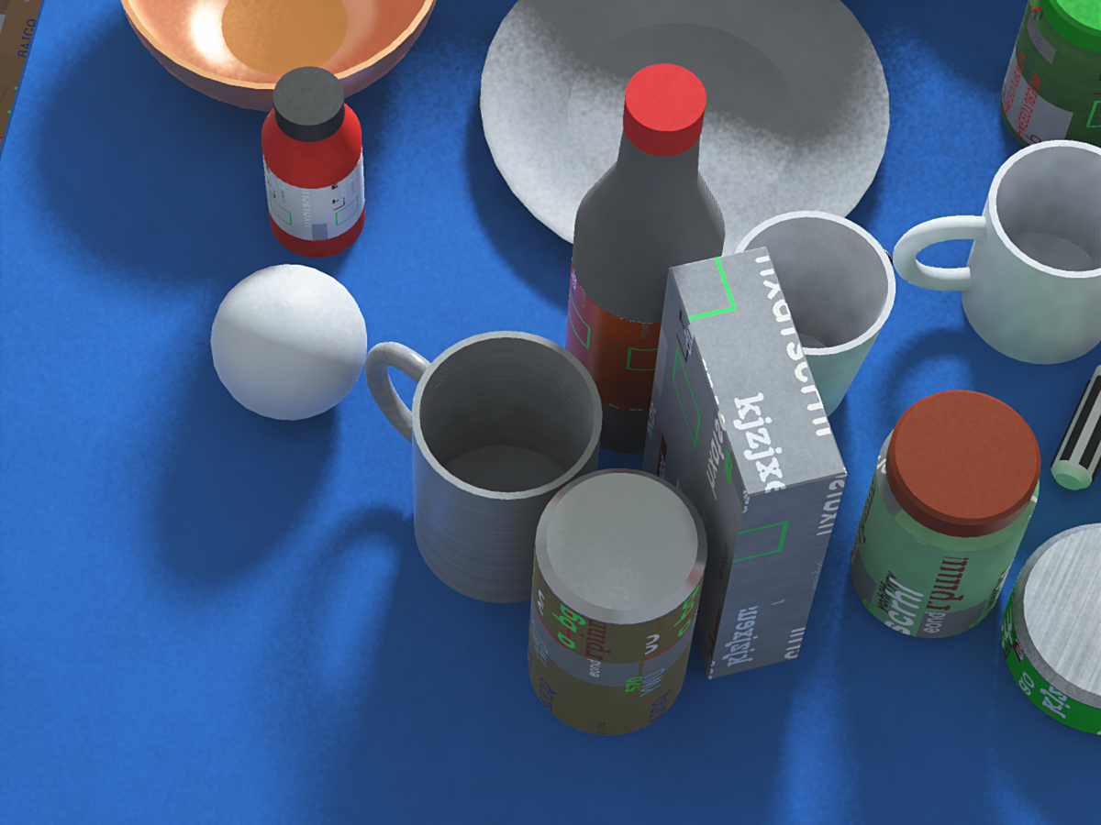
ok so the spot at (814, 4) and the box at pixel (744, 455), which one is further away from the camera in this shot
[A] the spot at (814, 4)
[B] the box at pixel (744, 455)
[A]
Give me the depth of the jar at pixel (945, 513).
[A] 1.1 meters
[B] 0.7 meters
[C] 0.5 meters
[A]
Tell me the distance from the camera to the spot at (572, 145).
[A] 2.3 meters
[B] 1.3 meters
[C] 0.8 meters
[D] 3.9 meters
[B]
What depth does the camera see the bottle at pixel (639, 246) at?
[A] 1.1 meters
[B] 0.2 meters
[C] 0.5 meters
[A]
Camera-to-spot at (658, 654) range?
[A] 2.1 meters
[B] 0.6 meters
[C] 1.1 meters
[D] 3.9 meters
[C]
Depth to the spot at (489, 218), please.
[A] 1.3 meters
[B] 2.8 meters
[A]
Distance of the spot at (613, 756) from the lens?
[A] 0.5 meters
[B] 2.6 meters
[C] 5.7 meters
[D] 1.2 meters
[D]
